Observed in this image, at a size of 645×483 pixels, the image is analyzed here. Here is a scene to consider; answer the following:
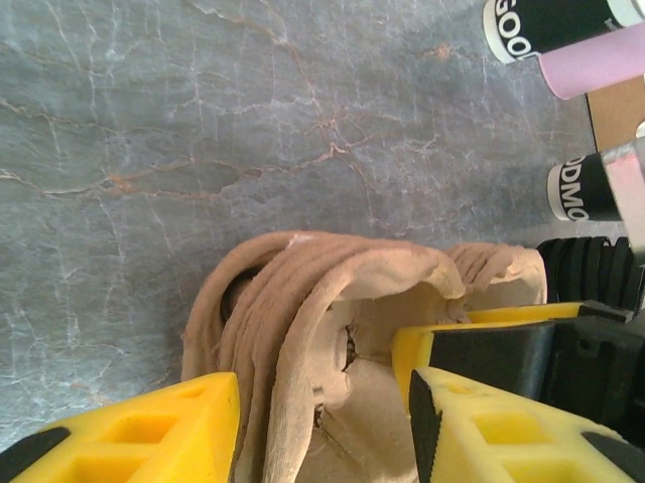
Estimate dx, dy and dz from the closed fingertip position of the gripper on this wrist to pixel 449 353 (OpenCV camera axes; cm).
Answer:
(4.3, 0.3, 3.9)

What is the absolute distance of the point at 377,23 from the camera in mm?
273

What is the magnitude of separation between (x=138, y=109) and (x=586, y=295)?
0.350 meters

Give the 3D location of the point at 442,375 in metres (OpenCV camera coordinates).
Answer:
(0.027, 0.028, 0.084)

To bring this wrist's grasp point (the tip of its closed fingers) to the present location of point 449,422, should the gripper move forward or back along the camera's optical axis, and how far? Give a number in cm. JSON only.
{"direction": "back", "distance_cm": 2.8}

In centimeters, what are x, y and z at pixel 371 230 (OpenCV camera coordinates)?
(3.5, -0.8, 25.8)

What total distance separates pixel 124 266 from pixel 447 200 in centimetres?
23.6

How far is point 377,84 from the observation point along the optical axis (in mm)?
269

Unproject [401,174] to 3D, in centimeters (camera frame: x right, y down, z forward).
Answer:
(5.9, -4.8, 27.9)

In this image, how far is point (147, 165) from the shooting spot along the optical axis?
17.7cm

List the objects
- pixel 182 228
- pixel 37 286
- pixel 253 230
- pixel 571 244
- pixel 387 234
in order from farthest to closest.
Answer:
pixel 571 244
pixel 387 234
pixel 253 230
pixel 182 228
pixel 37 286

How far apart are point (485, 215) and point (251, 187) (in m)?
0.224

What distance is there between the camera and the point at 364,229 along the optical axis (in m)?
0.254

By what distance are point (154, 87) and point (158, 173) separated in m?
0.040

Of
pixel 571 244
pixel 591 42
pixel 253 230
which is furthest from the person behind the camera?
pixel 591 42

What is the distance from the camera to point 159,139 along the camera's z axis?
0.180 m

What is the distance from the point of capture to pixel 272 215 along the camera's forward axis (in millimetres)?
214

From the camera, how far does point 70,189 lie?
0.158 metres

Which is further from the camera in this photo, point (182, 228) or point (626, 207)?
point (182, 228)

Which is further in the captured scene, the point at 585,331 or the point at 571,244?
the point at 571,244

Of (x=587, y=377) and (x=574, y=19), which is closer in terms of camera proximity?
(x=587, y=377)

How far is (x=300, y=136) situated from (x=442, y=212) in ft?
0.448

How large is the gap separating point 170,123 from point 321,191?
91 mm

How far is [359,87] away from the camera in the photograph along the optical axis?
259mm

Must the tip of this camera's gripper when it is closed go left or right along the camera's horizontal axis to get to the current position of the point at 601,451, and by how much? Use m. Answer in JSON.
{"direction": "right", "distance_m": 0.040}

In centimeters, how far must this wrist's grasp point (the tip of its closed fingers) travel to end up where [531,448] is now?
4.7

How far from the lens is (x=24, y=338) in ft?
0.481
